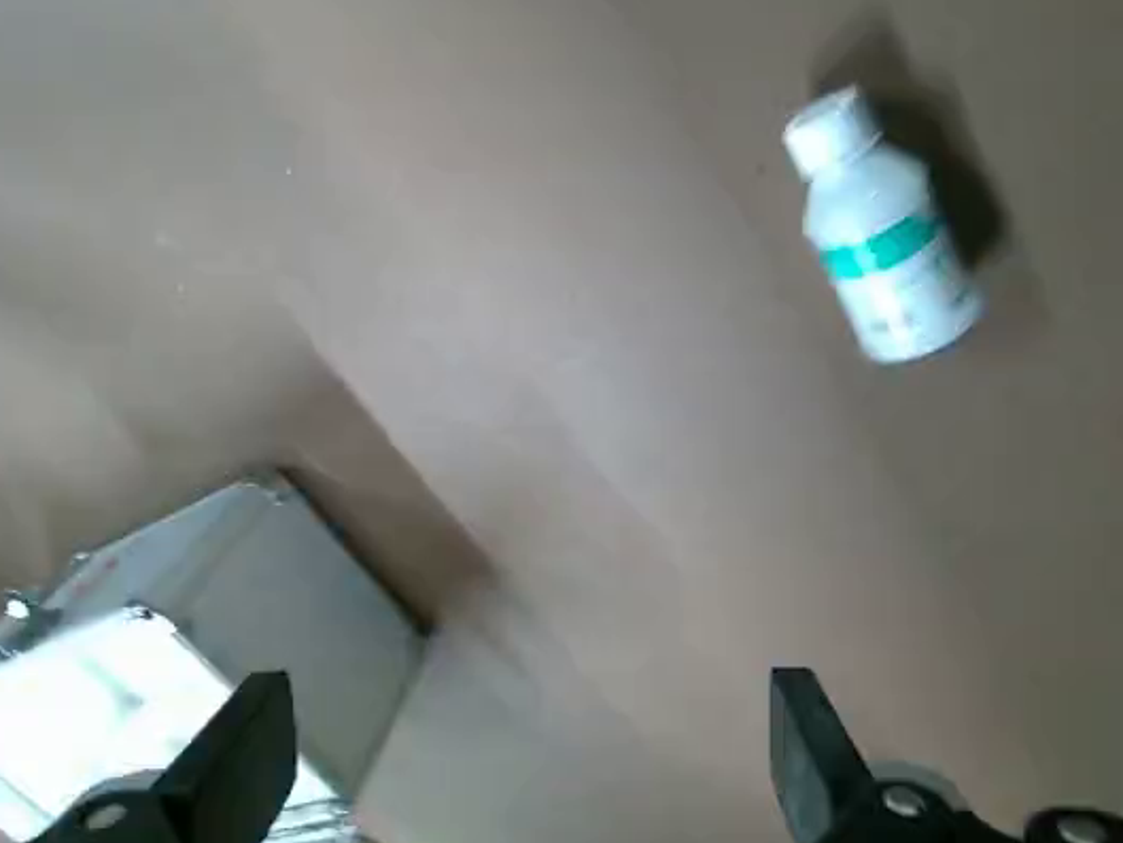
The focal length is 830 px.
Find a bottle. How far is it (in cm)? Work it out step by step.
Location: (875, 232)
Edges: (821, 98), (929, 351)
Size in pixels = √((929 − 821)² + (351 − 98)²) = 275 px
Actual size ≈ 10.4 cm
Depth = focal length × actual size / size in pixels = 830 × 10.4 / 275 = 31.4 cm
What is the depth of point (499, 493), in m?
0.456
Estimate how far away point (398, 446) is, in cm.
45.3
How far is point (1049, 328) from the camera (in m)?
0.345
